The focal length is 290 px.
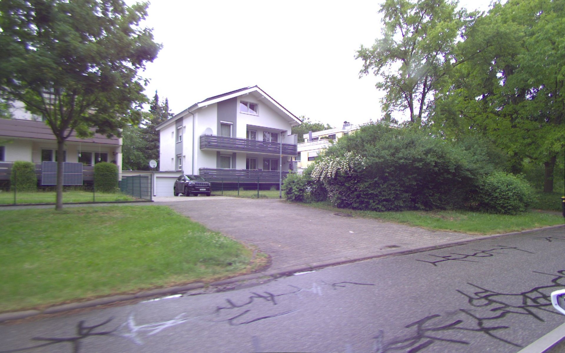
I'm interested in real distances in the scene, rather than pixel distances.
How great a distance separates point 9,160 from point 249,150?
17.6m

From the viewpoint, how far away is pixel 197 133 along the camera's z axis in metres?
25.5

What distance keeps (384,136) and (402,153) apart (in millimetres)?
1489

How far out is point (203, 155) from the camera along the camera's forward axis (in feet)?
84.7

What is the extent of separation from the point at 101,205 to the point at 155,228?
436cm

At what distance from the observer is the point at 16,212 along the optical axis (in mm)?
8547

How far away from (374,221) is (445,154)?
600 cm

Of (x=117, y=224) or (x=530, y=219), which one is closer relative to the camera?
(x=117, y=224)

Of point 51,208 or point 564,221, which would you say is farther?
point 564,221

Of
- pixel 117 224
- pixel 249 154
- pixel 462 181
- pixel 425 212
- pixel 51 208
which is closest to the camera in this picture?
pixel 117 224

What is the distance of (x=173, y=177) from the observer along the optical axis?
28.2 m

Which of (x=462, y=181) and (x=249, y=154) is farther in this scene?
(x=249, y=154)

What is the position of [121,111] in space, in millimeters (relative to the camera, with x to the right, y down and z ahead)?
(-6077, -2392, 10832)

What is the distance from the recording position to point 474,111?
25964 mm

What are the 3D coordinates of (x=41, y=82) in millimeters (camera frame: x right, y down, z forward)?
(-6539, -2483, 7785)

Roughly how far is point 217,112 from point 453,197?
20.2m

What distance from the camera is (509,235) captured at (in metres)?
8.76

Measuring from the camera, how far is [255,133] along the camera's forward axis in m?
30.5

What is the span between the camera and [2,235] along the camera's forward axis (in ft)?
20.6

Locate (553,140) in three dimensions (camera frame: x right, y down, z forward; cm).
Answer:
(1504, -204, 1624)

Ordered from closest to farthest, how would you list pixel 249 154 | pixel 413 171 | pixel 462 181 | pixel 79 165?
pixel 413 171, pixel 462 181, pixel 79 165, pixel 249 154

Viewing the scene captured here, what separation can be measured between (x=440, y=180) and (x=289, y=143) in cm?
1853

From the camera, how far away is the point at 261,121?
29.5m
